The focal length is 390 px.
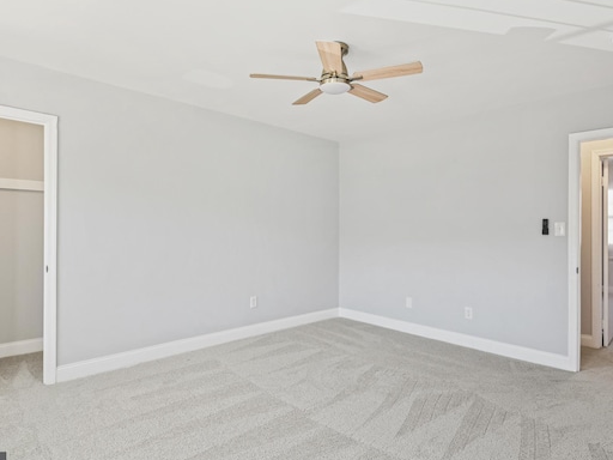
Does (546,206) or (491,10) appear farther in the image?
(546,206)

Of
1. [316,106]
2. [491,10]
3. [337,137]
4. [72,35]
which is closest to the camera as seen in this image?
[491,10]

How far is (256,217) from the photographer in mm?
4486

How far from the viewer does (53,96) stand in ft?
10.1

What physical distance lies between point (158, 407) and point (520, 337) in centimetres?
322

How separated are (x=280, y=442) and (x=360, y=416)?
1.92ft

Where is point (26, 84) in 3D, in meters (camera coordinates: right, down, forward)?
(-2.12, -1.10, 2.96)

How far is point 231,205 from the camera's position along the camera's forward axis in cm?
425

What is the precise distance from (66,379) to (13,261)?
151cm

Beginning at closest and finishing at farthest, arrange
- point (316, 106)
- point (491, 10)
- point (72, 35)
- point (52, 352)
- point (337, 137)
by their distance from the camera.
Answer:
point (491, 10) < point (72, 35) < point (52, 352) < point (316, 106) < point (337, 137)

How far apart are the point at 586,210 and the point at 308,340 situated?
10.8 feet

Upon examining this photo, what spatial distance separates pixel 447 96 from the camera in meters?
3.51

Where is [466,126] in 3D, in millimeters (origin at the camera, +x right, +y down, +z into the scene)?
(1682, -1091, 4119)

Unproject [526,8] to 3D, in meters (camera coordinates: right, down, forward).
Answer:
(1.19, -1.19, 2.10)

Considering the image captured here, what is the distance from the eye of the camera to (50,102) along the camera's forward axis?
10.1 ft

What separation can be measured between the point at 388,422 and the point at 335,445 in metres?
0.43

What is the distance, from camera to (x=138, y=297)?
11.7 feet

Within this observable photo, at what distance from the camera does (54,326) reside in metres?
3.09

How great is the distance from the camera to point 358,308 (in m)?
5.17

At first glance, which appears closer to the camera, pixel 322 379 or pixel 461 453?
pixel 461 453

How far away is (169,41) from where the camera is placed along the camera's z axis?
2.55m

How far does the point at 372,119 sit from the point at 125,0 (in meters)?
2.72
